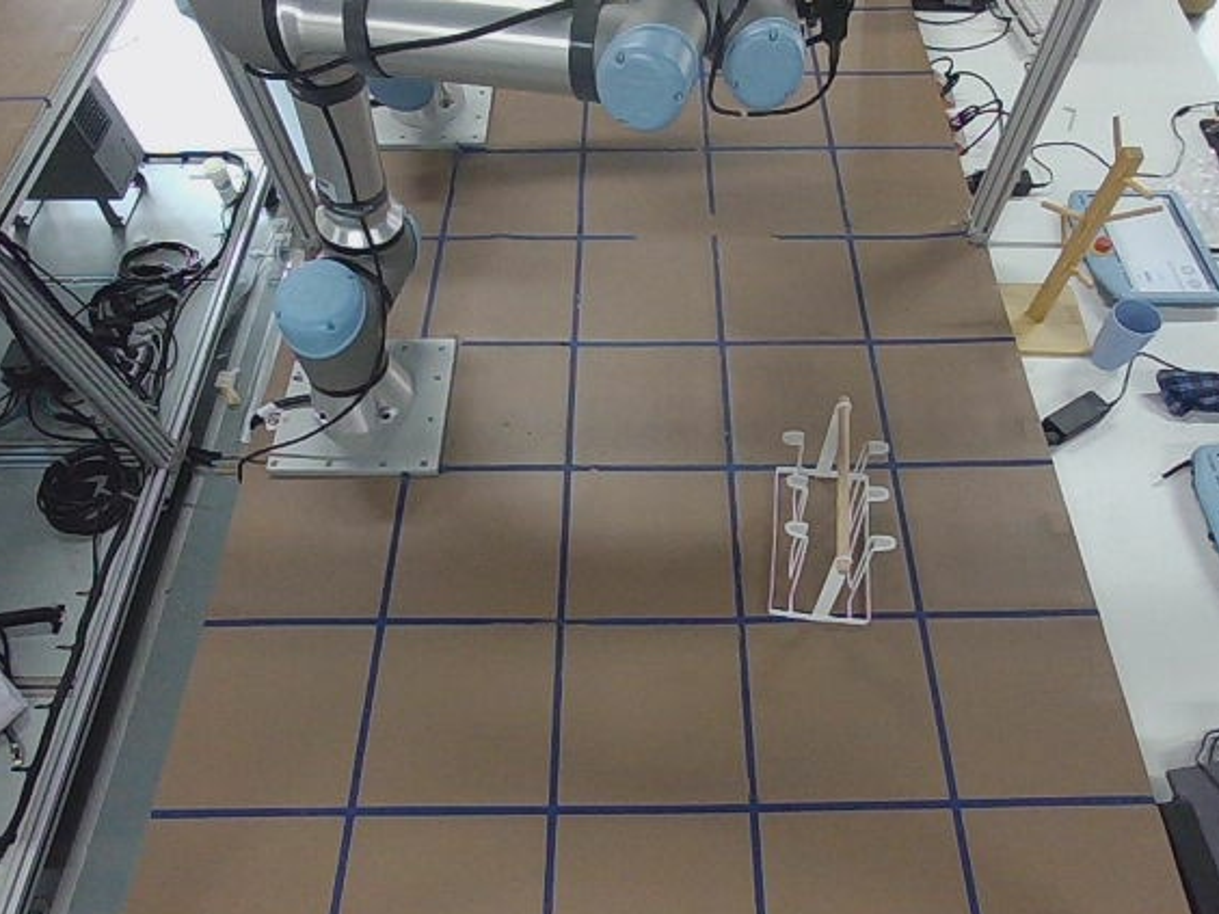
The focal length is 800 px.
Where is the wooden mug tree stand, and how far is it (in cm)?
(1053, 312), 139.5 cm
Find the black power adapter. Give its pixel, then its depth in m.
(1090, 407), 1.301 m
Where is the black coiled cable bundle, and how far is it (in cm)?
(83, 491), 198.8 cm
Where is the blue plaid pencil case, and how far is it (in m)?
(1185, 392), 1.302 m
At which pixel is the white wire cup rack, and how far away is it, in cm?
(818, 552), 110.5 cm
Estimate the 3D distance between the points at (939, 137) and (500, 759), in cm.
140.0
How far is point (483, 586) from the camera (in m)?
1.090
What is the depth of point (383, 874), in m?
0.912
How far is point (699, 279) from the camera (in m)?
1.368
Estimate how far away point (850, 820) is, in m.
0.937
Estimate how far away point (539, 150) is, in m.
1.544
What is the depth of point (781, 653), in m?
1.038
